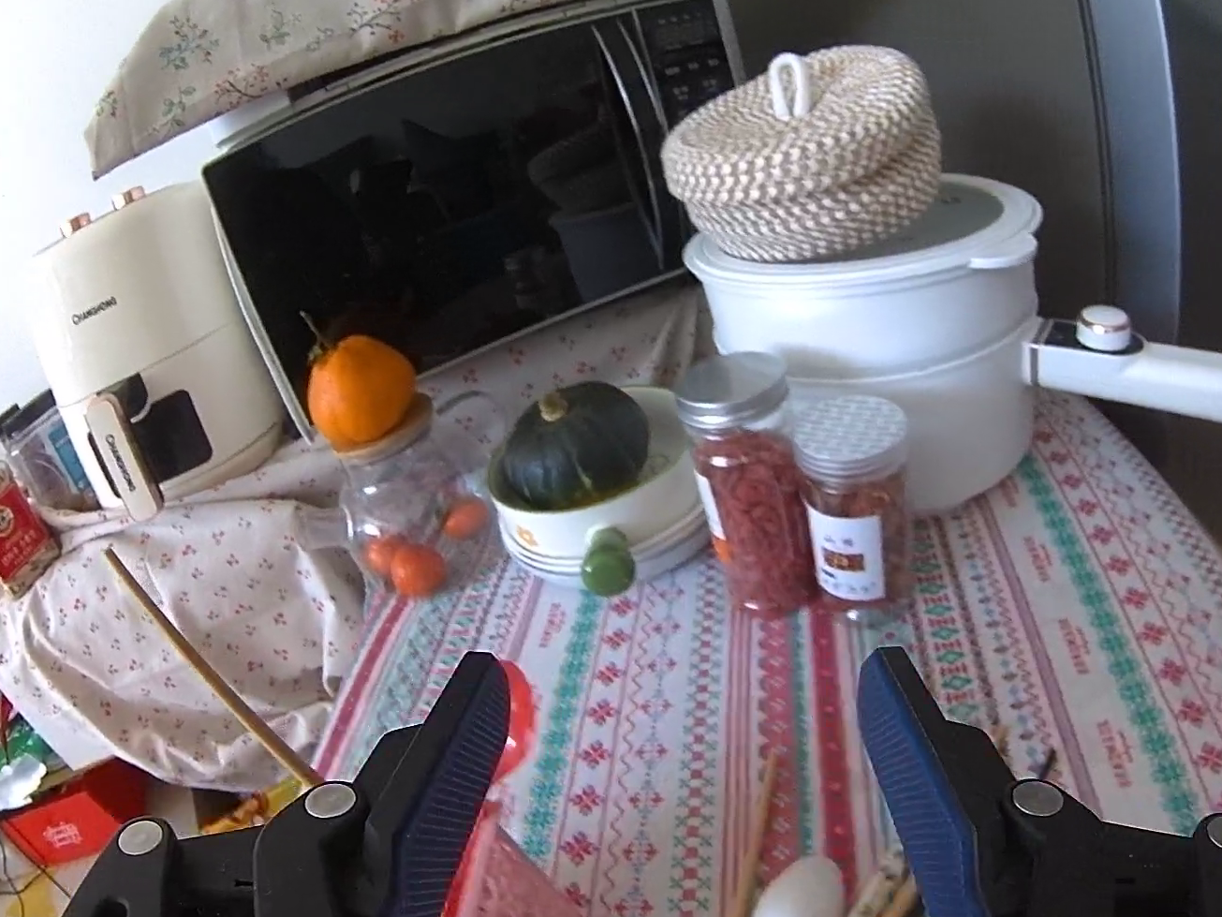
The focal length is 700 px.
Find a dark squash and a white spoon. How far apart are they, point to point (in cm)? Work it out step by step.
Dark squash: at (577, 445), depth ≈ 43.3 cm
White spoon: at (801, 909), depth ≈ 24.1 cm
Gap across the image ≈ 22.8 cm
Depth gap = 43.3 - 24.1 = 19.2 cm
Straight-line distance = √(gap across the image² + depth gap²) = √(22.8² + 19.2²) = 29.8 cm
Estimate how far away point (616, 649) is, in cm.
41.1
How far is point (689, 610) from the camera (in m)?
0.427
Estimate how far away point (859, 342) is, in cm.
36.3
